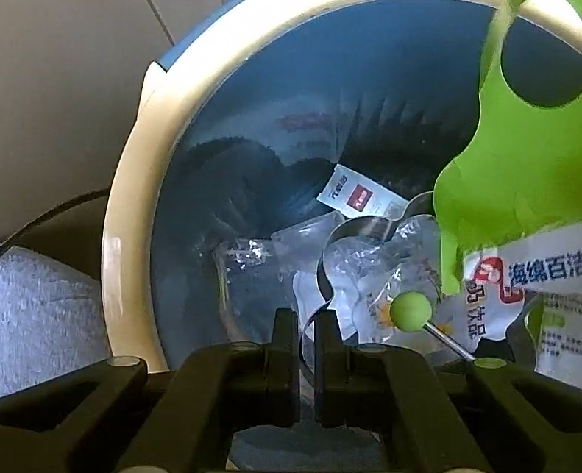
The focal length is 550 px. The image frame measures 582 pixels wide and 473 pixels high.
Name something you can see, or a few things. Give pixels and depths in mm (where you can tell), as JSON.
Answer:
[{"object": "thin clear wrapper", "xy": [372, 280]}, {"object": "small green-headed pin", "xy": [413, 311]}, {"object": "round trash bin", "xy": [144, 170], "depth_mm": 220}]

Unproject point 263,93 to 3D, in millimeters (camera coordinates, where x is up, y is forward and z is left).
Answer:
(73, 279, 14)

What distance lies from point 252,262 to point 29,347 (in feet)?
0.65

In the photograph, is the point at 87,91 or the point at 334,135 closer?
the point at 87,91

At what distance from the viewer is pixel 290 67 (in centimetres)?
26.8

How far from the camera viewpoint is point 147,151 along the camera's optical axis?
22.0 centimetres

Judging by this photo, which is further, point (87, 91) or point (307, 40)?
point (87, 91)

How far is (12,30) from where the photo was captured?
0.22 m

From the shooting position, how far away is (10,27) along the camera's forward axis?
21.9 centimetres

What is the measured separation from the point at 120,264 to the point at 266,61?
0.11m

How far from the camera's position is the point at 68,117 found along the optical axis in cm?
30.7

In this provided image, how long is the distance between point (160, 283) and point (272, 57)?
117mm

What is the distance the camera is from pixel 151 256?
0.23 metres

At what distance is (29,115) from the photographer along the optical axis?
26.9 centimetres

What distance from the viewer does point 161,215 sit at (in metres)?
0.23

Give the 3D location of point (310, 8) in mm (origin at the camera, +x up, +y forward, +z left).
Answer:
(100, 228, -8)

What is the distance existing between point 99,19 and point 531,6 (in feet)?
0.77

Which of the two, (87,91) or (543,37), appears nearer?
(543,37)
